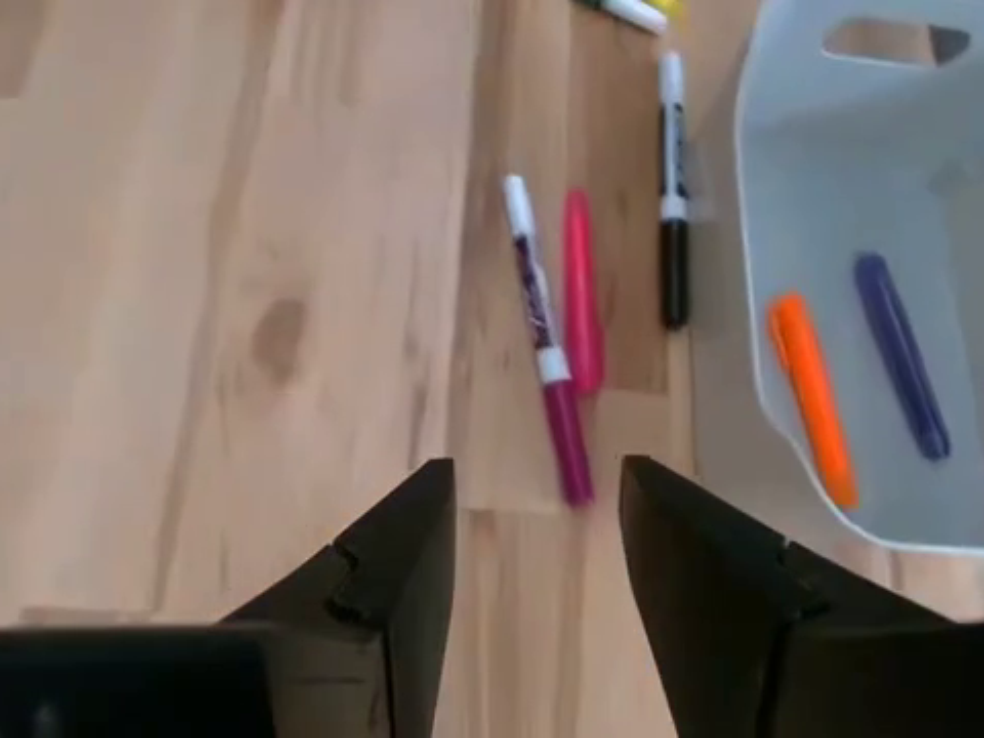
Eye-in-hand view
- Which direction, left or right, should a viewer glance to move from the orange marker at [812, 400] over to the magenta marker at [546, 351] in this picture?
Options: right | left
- left
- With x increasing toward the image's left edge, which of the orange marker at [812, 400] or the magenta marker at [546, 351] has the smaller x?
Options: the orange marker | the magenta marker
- the orange marker
